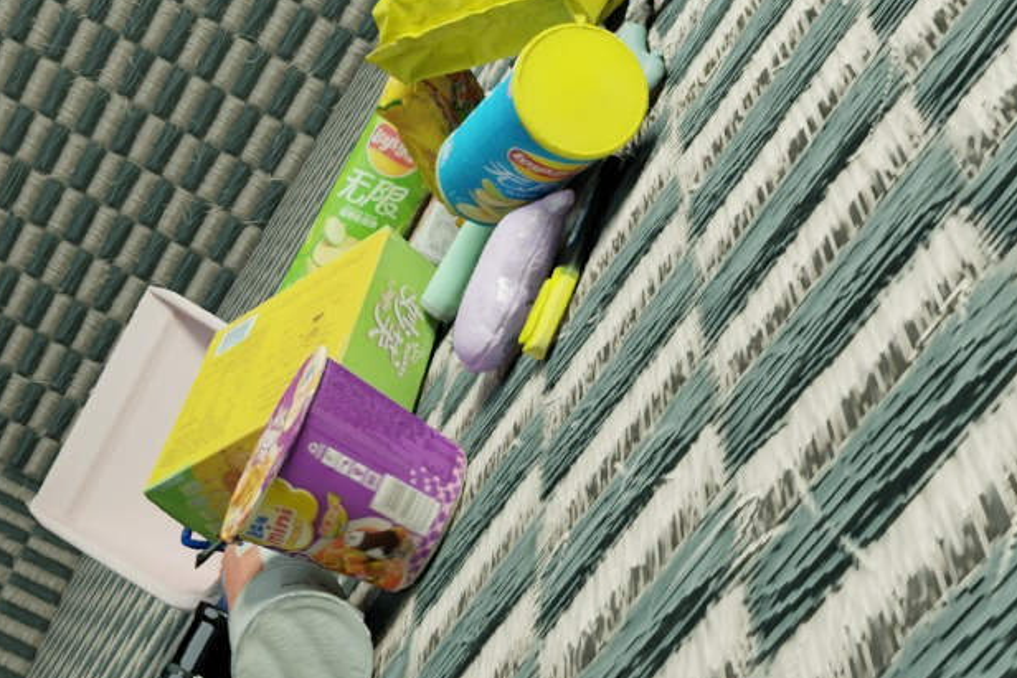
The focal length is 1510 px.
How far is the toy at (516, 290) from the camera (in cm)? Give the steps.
Opposite edges: (554, 192), (474, 372)
Real size across the line of sight ≈ 10.9 cm
Size in the image = √((554 − 474)² + (372 − 192)²) = 197 px
Distance = focal length × real size / size in the image = 1510 × 10.9 / 197 = 83.5 cm
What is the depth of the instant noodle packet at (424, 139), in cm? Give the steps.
Opposite edges: (443, 75), (443, 204)
Real size across the line of sight ≈ 9.2 cm
Size in the image = 204 − 75 = 129 px
Distance = focal length × real size / size in the image = 1510 × 9.2 / 129 = 107.7 cm
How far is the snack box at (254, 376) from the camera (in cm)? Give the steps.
Opposite edges: (145, 491), (423, 308)
Real size across the line of sight ≈ 23.1 cm
Size in the image = √((423 − 145)² + (491 − 308)²) = 333 px
Distance = focal length × real size / size in the image = 1510 × 23.1 / 333 = 104.7 cm
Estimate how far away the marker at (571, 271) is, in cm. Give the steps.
Opposite edges: (617, 155), (528, 357)
Real size across the line of sight ≈ 11.5 cm
Size in the image = √((617 − 528)² + (357 − 155)²) = 221 px
Distance = focal length × real size / size in the image = 1510 × 11.5 / 221 = 78.6 cm
